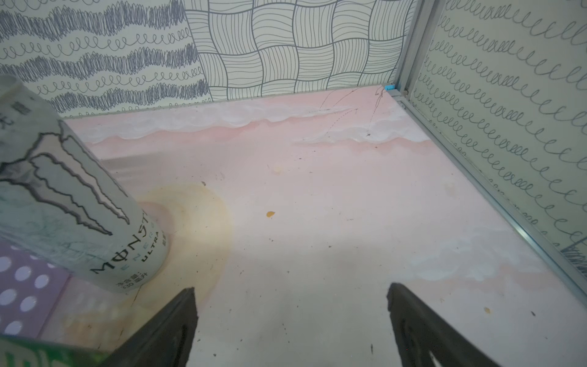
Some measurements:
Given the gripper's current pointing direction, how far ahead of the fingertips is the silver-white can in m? 0.030 meters
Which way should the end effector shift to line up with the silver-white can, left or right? left
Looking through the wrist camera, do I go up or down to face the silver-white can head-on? up
